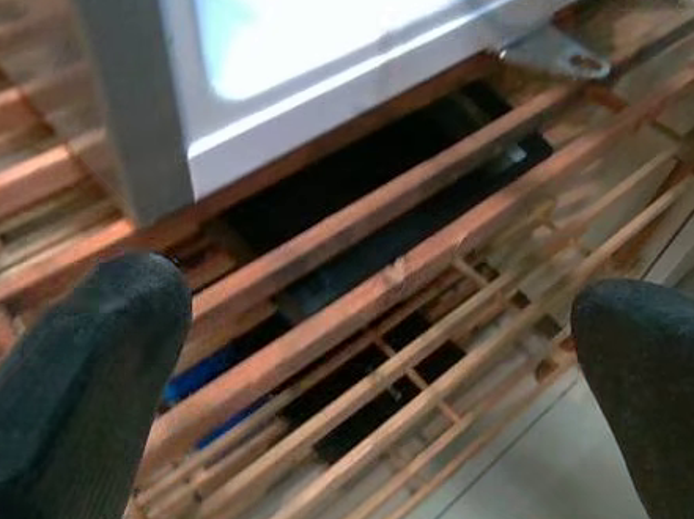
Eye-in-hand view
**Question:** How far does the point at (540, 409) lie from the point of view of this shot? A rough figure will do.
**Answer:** approximately 84 cm

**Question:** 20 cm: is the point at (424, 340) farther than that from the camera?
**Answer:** yep

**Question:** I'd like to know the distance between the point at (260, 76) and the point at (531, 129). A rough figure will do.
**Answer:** approximately 13 cm

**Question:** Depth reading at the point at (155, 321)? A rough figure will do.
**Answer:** approximately 9 cm

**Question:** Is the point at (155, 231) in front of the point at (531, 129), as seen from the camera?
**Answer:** yep

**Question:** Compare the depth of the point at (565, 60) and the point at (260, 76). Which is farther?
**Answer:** the point at (565, 60)

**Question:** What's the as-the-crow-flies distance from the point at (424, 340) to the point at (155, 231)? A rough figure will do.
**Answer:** approximately 23 cm

